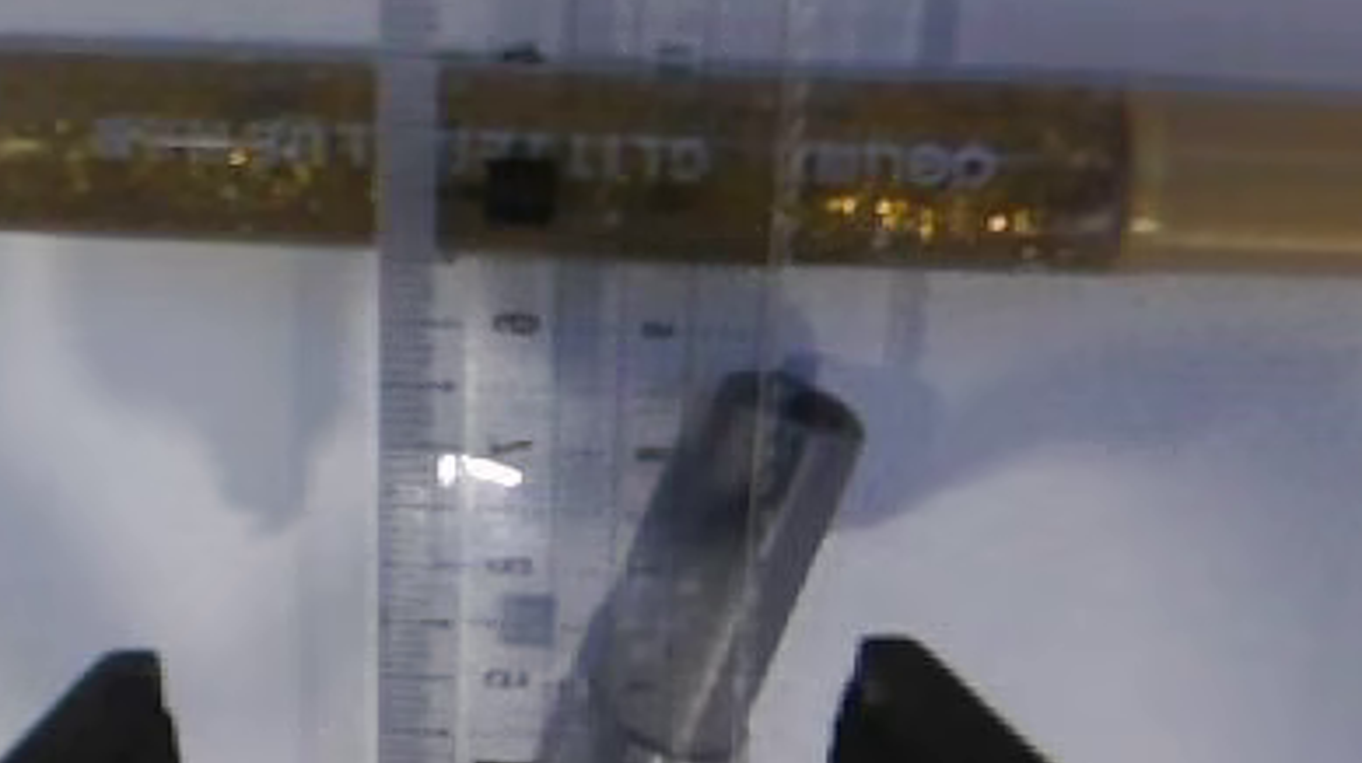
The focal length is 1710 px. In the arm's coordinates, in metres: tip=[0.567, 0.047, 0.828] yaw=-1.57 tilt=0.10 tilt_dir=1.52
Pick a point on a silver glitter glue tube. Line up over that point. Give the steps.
Silver glitter glue tube: at (681, 645)
Going straight down, the gripper lands at: (513, 561)
Gap right in the image ≈ 0.014 m
Gap up in the image ≈ -0.007 m
Image right, in the arm's axes = (cos(yaw), sin(yaw)) = (cos(-1.57), sin(-1.57)) = (0.001, -1.000)
Image up, in the arm's axes = (-sin(yaw), cos(yaw)) = (1.000, 0.001)
Move = gap right · image right + gap up · image up = 0.014 · (0.001, -1.000) + (-0.007) · (1.000, 0.001) = (-0.007, -0.014) m
Target = tip + move = (0.567, 0.047) + (-0.007, -0.014) = (0.560, 0.033) m
Length of the move = √((-0.007)² + (-0.014)²) = 0.016 m
Lined up already (within 0.02 m)? 0.016 < 0.02, so yes
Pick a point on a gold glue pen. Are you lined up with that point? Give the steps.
Gold glue pen: at (719, 169)
Going straight down, the gripper lands at: (513, 561)
Gap right in the image ≈ 0.015 m
Gap up in the image ≈ 0.033 m
Image right, in the arm's axes = (cos(yaw), sin(yaw)) = (cos(-1.57), sin(-1.57)) = (0.001, -1.000)
Image up, in the arm's axes = (-sin(yaw), cos(yaw)) = (1.000, 0.001)
Move = gap right · image right + gap up · image up = 0.015 · (0.001, -1.000) + 0.033 · (1.000, 0.001) = (0.033, -0.015) m
Target = tip + move = (0.567, 0.047) + (0.033, -0.015) = (0.600, 0.032) m
Length of the move = √(0.033² + (-0.015)²) = 0.036 m
Lined up (within 0.02 m)? 0.036 ≥ 0.02, so no
